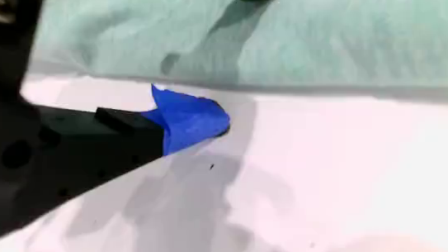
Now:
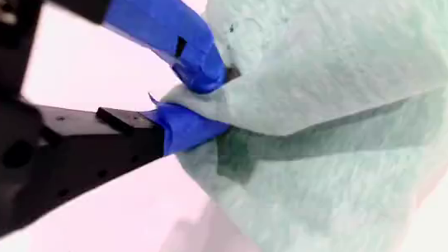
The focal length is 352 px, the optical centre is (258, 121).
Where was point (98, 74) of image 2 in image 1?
out of view
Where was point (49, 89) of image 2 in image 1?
out of view
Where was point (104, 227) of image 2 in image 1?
out of view
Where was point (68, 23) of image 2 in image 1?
out of view
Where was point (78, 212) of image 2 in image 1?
out of view
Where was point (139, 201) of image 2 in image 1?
out of view
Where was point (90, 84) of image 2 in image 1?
out of view
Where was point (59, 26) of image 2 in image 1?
out of view
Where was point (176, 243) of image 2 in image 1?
out of view
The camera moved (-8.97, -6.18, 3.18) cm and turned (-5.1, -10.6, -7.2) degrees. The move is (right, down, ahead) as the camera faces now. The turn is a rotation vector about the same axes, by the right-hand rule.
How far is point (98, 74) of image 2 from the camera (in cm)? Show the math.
Same point in image 1: out of view, so can't triangulate
Estimated depth ≈ 28.4 cm
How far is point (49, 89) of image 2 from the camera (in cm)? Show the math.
Same point in image 1: out of view, so can't triangulate
Estimated depth ≈ 31.7 cm
